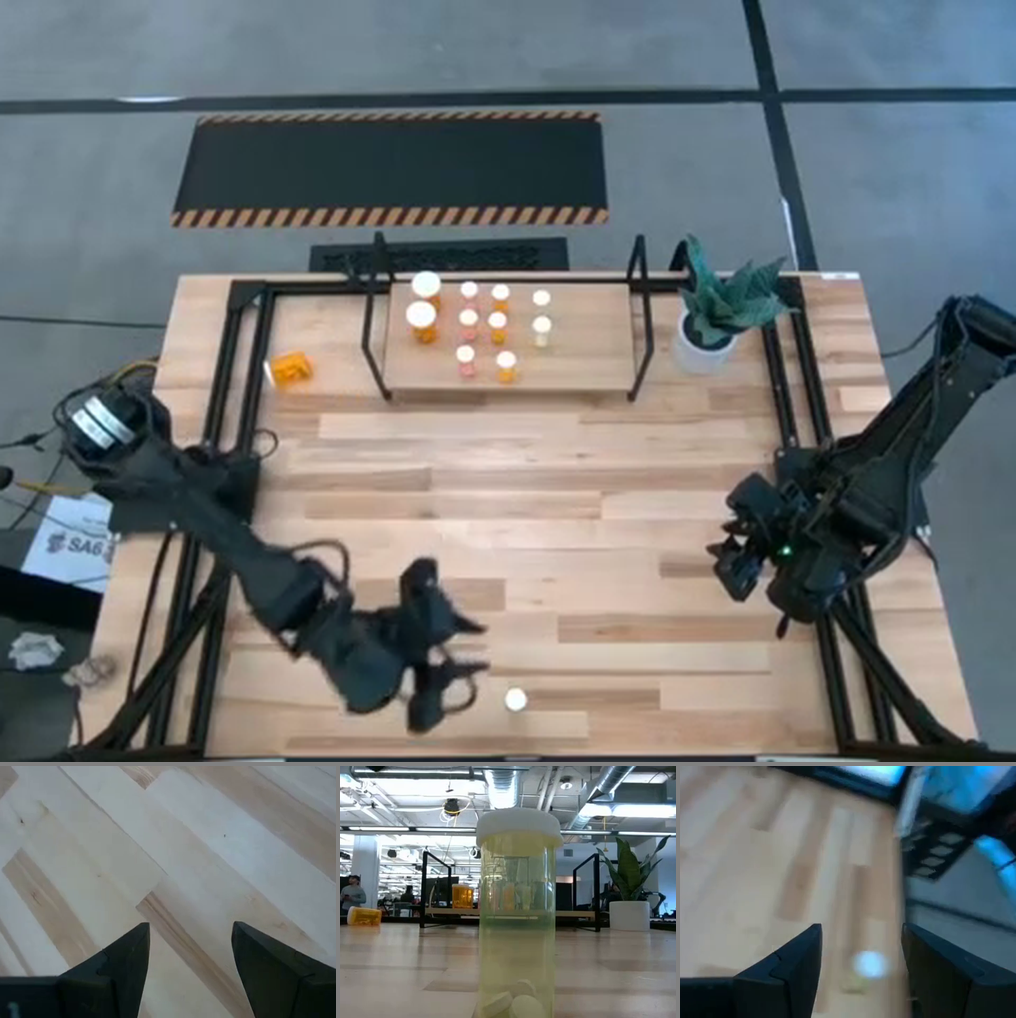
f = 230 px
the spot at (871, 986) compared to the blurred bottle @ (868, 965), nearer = The blurred bottle @ (868, 965)
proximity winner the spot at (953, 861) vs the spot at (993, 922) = The spot at (953, 861)
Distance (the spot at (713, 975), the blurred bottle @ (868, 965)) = 6.3 in
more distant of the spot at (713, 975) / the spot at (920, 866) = The spot at (920, 866)
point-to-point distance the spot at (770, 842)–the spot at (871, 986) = 10.5 in
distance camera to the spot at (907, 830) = 19.5 in
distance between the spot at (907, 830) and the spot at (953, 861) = 9.1 in
